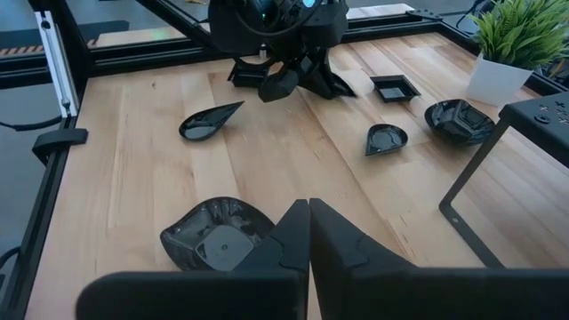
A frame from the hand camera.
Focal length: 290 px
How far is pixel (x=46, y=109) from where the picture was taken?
42.9 centimetres
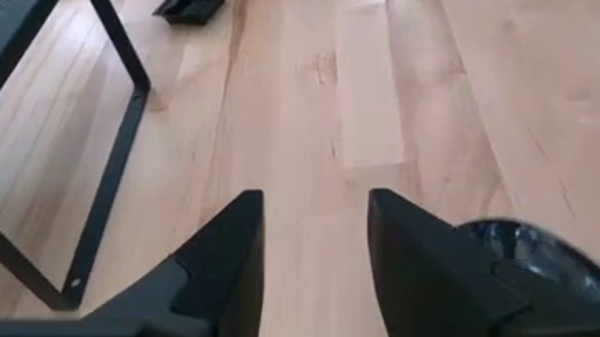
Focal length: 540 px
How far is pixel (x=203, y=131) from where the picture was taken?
40.5 centimetres
